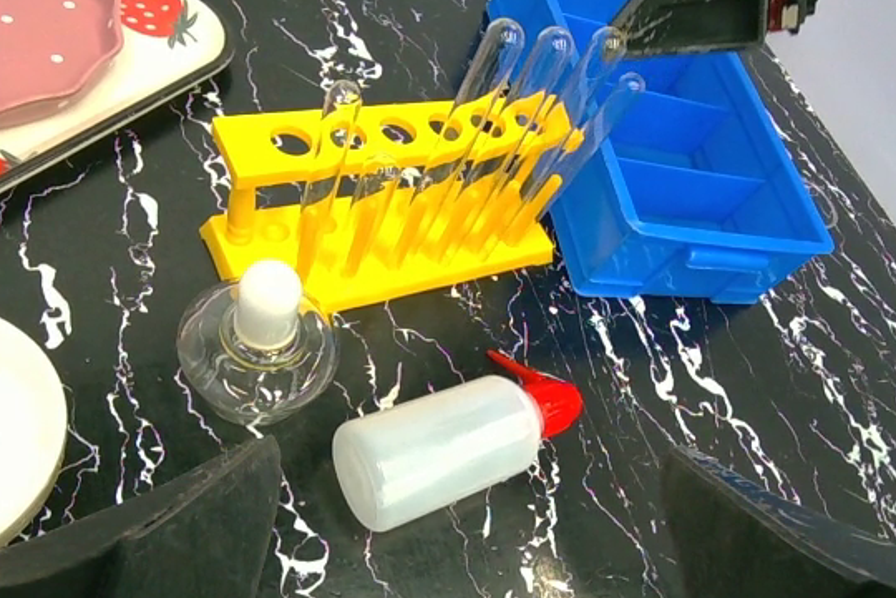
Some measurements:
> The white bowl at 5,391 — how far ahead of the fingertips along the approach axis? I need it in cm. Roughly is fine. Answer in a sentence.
Depth-wise, along the approach, the white bowl at 5,391 lies in front of the fingers by 9 cm.
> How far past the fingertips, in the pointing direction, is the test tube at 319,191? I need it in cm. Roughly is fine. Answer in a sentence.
The approach depth from the fingertips to the test tube at 319,191 is about 21 cm.
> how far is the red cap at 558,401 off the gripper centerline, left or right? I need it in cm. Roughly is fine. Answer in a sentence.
Taken left-right from the claw, the red cap at 558,401 is located 5 cm right.
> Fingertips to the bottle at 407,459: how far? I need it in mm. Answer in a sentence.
The gap from the gripper tips to the bottle at 407,459 is around 173 mm.
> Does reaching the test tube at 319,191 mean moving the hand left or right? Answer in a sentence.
Relative to my fingers, the test tube at 319,191 is on my left.
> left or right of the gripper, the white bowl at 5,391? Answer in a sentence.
The white bowl at 5,391 is positioned to the gripper's left.
